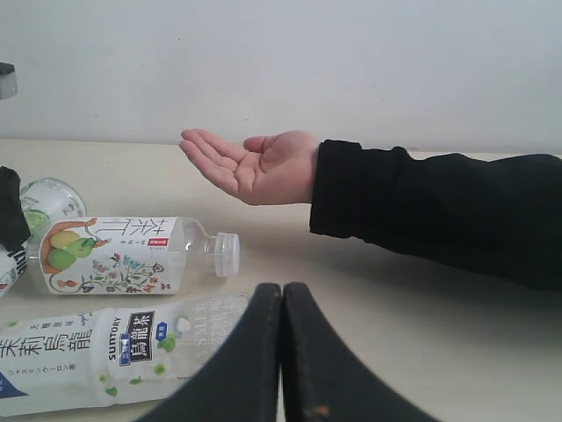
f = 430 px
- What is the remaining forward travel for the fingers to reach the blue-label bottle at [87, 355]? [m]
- Approximately 0.123 metres
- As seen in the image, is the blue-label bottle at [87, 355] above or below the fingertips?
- Below
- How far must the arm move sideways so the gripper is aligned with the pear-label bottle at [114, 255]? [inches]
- Left 5.4 inches
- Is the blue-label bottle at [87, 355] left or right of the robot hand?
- Left
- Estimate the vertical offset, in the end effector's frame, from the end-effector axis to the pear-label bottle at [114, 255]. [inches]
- Down 4.2 inches
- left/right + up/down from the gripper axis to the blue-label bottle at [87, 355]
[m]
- Left 0.120 metres; down 0.120 metres
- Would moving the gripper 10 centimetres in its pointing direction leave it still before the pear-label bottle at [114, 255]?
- Yes
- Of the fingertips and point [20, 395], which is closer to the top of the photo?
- The fingertips
